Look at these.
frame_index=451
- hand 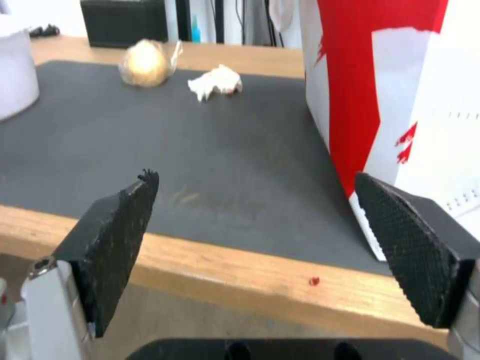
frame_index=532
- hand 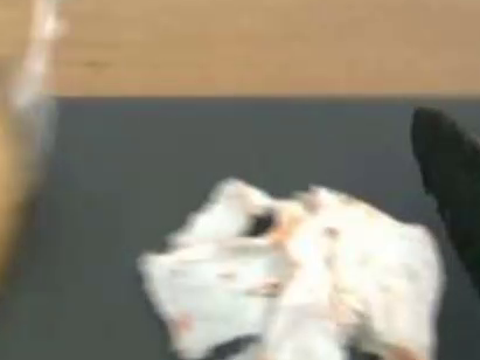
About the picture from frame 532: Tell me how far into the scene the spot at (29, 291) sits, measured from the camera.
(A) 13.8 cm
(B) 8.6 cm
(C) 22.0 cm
C
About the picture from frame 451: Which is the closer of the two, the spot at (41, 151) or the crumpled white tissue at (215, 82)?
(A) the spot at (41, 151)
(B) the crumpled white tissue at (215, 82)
A
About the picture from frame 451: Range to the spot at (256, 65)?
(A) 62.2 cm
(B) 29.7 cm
A
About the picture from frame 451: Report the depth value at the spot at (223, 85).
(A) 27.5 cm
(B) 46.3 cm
B
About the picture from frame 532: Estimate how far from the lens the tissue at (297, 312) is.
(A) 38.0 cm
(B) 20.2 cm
B
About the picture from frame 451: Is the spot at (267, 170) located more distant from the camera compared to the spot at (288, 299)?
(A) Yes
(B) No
A
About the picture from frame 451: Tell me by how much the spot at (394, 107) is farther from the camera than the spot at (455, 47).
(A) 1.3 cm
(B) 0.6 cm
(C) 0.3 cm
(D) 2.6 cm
D
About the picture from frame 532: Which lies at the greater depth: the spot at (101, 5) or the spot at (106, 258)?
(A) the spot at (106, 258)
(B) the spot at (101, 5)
B
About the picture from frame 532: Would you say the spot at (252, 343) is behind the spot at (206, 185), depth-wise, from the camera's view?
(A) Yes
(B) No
B
